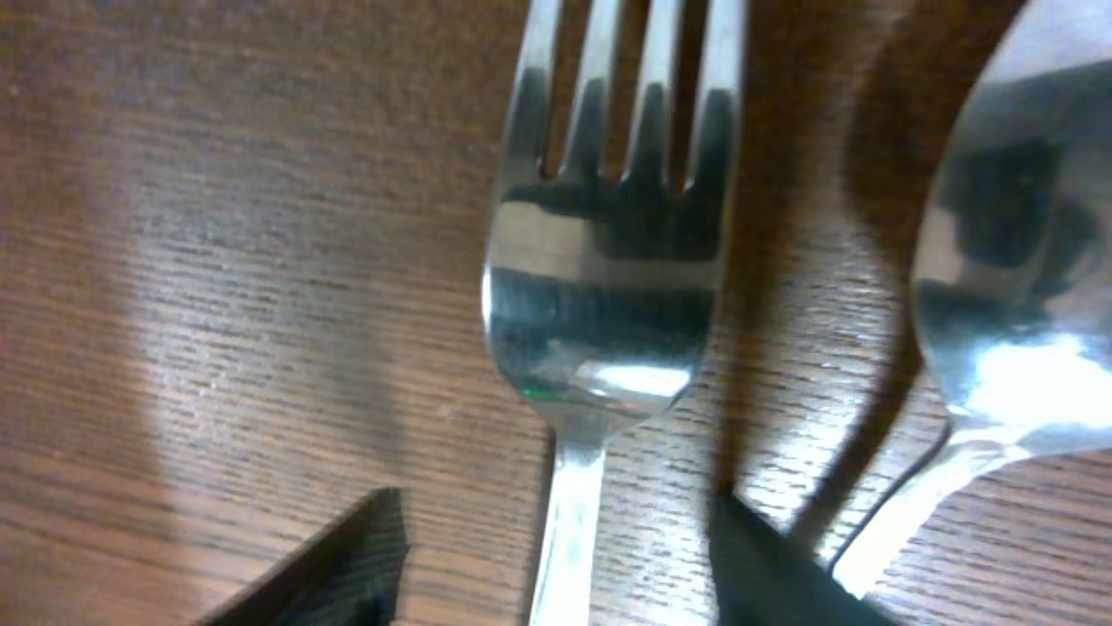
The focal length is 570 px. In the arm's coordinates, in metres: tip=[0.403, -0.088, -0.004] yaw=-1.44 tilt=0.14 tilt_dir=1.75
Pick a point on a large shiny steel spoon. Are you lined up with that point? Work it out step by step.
Large shiny steel spoon: pixel (1013, 259)
Going straight down, the gripper lands at: (552, 503)
Error right in the image ≈ 0.048 m
Error up in the image ≈ 0.052 m
Image right, in the arm's axes = (cos(yaw), sin(yaw)) = (cos(-1.44), sin(-1.44)) = (0.130, -0.991)
Image up, in the arm's axes = (-sin(yaw), cos(yaw)) = (0.991, 0.130)
Move = error right × image right + error up × image up = 0.048 × (0.130, -0.991) + 0.052 × (0.991, 0.130) = (0.058, -0.041) m
Goal = tip + move = (0.403, -0.088) + (0.058, -0.041) = (0.461, -0.129) m
Length of the move = √(0.058² + (-0.041)²) = 0.071 m
Lined up (within 0.02 m)? 0.071 ≥ 0.02, so no
